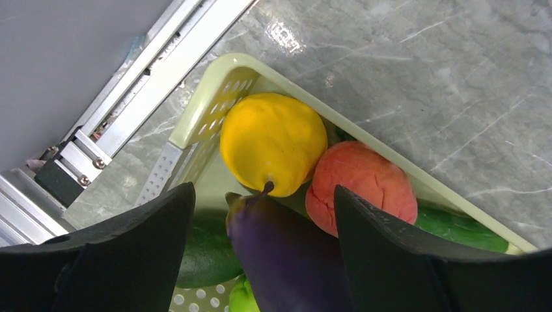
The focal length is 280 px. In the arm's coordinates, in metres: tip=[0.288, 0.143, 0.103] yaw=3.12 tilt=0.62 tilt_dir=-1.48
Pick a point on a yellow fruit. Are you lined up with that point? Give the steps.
Yellow fruit: at (273, 132)
Going straight down, the gripper lands at: (263, 190)
Offset right in the image: about 0.002 m
Offset up in the image: about 0.027 m
Image right, in the arm's axes = (cos(yaw), sin(yaw)) = (cos(3.12), sin(3.12)) = (-1.000, 0.022)
Image up, in the arm's axes = (-sin(yaw), cos(yaw)) = (-0.022, -1.000)
Move = offset right * image right + offset up * image up = 0.002 * (-1.000, 0.022) + 0.027 * (-0.022, -1.000) = (-0.003, -0.027) m
New position = tip + move = (0.288, 0.143) + (-0.003, -0.027) = (0.285, 0.116) m
Length of the move = sqrt((-0.003)^2 + (-0.027)^2) = 0.027 m
Lined up (within 0.02 m)? 0.027 >= 0.02, so no
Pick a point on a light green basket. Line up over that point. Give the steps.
Light green basket: at (228, 67)
Going straight down, the gripper lands at: (263, 190)
Offset right in the image: about -0.019 m
Offset up in the image: about 0.063 m
Image right, in the arm's axes = (cos(yaw), sin(yaw)) = (cos(3.12), sin(3.12)) = (-1.000, 0.022)
Image up, in the arm's axes = (-sin(yaw), cos(yaw)) = (-0.022, -1.000)
Move = offset right * image right + offset up * image up = -0.019 * (-1.000, 0.022) + 0.063 * (-0.022, -1.000) = (0.018, -0.063) m
New position = tip + move = (0.288, 0.143) + (0.018, -0.063) = (0.306, 0.080) m
Length of the move = sqrt(0.018^2 + (-0.063)^2) = 0.066 m
Lined up before the move (within 0.02 m)? 0.066 >= 0.02, so no
